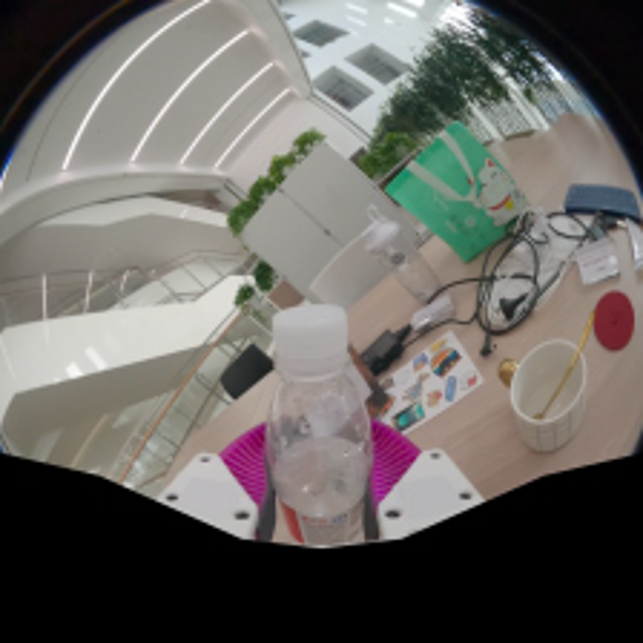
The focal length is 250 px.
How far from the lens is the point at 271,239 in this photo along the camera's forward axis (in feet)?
9.322

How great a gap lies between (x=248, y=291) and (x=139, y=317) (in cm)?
196.5

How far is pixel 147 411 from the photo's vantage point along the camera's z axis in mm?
4079

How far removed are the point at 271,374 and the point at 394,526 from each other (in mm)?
1153

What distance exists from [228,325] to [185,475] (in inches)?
189.55

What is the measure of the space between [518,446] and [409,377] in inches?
10.07

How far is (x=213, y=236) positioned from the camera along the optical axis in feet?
19.799

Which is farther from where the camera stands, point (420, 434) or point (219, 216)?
point (219, 216)

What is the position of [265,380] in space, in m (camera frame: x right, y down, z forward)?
(-0.273, 0.286, 1.147)

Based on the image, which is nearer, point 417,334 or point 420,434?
point 420,434

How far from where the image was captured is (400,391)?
0.412 meters

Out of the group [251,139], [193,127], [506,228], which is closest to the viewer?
[506,228]

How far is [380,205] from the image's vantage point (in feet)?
8.202

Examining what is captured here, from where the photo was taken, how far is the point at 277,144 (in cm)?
570.0

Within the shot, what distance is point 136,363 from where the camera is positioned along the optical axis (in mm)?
2717

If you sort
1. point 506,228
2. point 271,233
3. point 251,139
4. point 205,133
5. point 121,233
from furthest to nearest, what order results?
point 251,139 > point 205,133 > point 121,233 > point 271,233 > point 506,228

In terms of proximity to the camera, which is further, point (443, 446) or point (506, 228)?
point (506, 228)

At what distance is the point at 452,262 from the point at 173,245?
20.764ft

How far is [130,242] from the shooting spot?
4012 mm

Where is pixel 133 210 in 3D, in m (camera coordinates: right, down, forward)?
(-4.004, -2.304, 3.721)

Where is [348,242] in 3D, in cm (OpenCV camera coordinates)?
(29.0, -87.7, 274.0)

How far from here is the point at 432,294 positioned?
0.524 meters

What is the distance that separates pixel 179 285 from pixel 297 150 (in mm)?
3795
